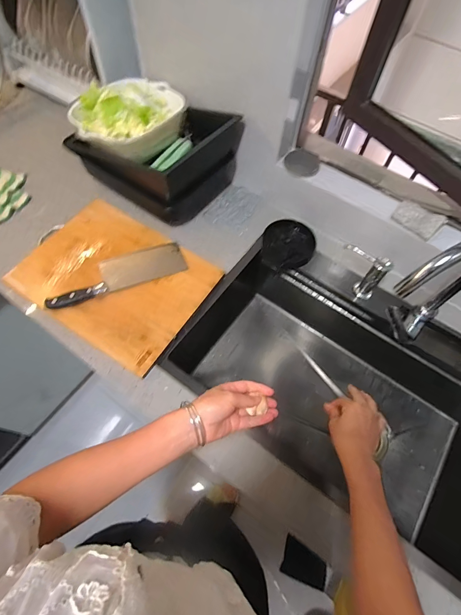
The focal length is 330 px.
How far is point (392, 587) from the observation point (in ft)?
1.166

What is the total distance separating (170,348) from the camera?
0.649 m

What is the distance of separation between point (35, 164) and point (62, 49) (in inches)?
11.59

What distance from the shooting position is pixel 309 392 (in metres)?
0.847

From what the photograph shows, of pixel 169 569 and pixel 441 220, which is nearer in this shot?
pixel 169 569

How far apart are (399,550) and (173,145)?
2.648 ft

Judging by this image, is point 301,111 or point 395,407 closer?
point 301,111

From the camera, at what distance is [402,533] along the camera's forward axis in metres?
0.687

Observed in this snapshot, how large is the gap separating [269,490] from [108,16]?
98.2cm

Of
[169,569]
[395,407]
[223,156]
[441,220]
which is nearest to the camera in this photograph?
[169,569]

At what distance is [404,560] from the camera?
1.226ft

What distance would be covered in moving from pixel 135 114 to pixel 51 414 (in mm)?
1124

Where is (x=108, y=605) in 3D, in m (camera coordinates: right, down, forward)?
(-0.083, 0.204, 0.224)

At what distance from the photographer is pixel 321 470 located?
72.9 cm

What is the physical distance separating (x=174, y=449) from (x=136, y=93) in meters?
0.686

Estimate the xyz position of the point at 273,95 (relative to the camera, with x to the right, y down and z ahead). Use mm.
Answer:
(84, -413, 639)

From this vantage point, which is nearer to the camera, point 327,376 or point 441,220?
point 441,220

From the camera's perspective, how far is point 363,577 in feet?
1.226

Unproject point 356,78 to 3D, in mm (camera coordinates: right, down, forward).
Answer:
(298, -540, 774)

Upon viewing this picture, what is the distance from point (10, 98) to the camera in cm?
93.3

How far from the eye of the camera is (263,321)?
90.7 centimetres

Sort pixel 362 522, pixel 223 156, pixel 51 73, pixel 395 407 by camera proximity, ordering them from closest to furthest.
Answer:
pixel 362 522, pixel 223 156, pixel 395 407, pixel 51 73

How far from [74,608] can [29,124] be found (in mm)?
1146
